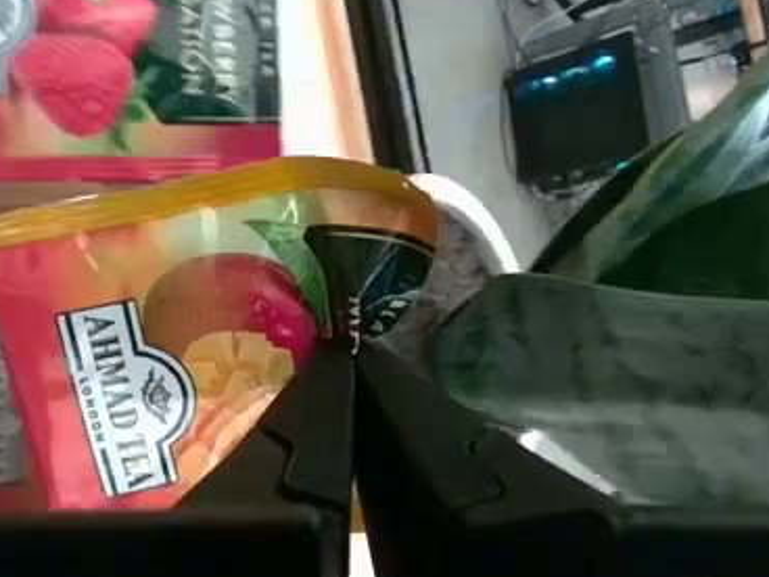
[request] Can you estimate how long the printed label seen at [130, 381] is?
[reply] 3.0 cm
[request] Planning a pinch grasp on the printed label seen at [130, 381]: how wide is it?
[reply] 1.8 cm
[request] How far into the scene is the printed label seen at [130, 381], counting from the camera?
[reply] 10.6 cm
